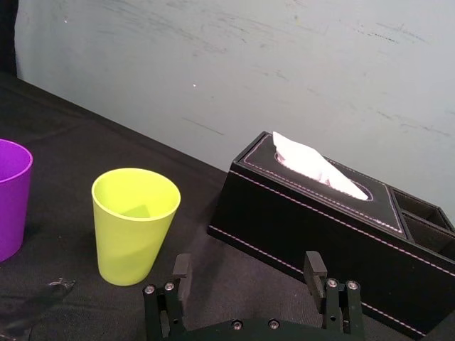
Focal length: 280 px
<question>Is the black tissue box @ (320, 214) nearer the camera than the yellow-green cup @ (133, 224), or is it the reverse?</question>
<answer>yellow-green cup</answer>
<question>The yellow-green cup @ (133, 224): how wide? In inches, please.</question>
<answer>2.1</answer>
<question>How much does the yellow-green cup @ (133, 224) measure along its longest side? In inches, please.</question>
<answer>3.7</answer>
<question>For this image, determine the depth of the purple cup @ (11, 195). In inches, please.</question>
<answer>7.4</answer>
